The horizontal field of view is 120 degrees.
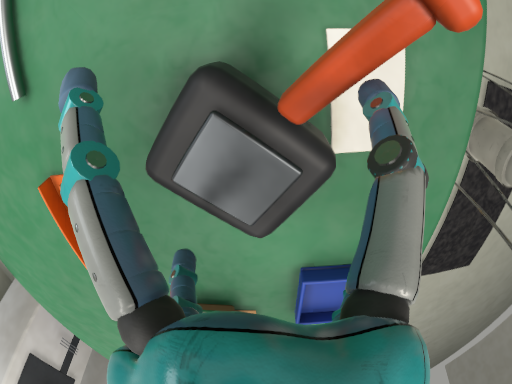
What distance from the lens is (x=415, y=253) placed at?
1.73 inches

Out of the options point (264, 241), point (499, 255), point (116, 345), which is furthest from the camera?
point (499, 255)

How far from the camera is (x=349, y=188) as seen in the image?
0.773 ft

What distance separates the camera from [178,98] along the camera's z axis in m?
0.141

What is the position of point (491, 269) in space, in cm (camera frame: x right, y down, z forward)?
(266.8, 87.8, 174.2)

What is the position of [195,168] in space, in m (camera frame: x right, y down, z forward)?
(-0.039, -0.015, 0.154)

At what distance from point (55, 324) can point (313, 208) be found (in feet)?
11.574

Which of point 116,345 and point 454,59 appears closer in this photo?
point 454,59

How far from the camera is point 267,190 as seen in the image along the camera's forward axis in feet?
0.530

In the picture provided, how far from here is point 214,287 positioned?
0.344 meters

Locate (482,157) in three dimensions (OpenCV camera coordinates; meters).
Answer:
(0.619, -0.094, 0.459)

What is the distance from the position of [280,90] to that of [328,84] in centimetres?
9.9

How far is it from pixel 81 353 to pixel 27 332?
1.060 meters

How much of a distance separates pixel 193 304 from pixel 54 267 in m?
0.478

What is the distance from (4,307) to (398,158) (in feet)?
12.938

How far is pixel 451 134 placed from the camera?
192 millimetres

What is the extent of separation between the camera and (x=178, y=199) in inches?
9.93

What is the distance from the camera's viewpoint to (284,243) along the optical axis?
0.927 ft

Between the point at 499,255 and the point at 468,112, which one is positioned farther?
the point at 499,255

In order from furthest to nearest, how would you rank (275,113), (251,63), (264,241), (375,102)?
(264,241) → (251,63) → (275,113) → (375,102)

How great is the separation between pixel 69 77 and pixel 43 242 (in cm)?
44.3

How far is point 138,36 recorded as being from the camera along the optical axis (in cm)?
15.9

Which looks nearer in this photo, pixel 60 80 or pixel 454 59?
pixel 454 59
